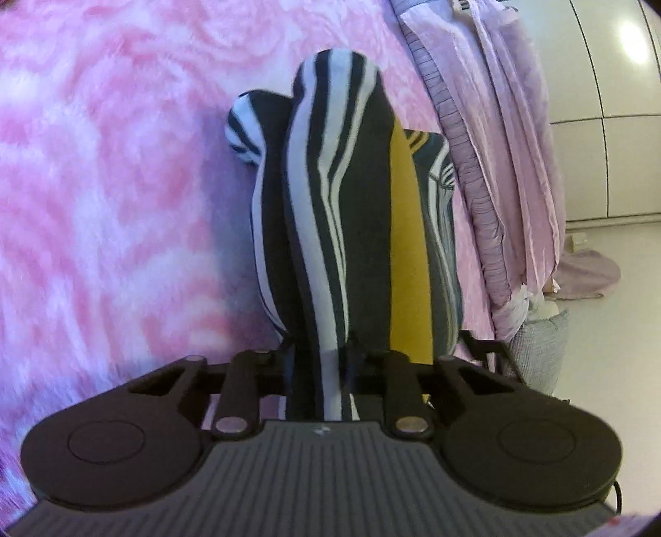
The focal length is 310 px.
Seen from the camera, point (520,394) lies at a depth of 6.2cm.
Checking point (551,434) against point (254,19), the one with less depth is point (551,434).
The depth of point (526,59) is 39.3cm.
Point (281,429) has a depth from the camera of 5.9cm.
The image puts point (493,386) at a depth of 7.4cm.
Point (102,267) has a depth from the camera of 9.5cm.
